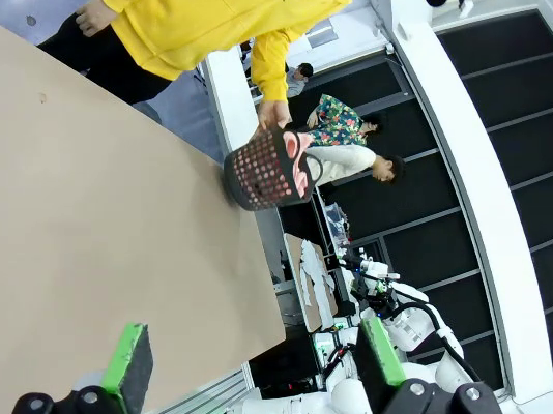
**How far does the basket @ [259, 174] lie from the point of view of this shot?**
Approximately 3.4 feet

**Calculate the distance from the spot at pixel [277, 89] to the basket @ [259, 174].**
Approximately 1.0 feet

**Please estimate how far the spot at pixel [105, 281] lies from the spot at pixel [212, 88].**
Approximately 3.6 feet

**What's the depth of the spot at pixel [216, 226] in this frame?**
Approximately 3.2 feet

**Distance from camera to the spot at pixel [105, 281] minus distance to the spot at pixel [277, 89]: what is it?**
Approximately -2.0 feet

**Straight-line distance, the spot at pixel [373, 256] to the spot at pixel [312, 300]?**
Approximately 8.4 feet

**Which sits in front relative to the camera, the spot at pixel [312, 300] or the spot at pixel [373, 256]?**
The spot at pixel [312, 300]

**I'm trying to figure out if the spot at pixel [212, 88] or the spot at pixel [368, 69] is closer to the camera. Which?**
The spot at pixel [212, 88]

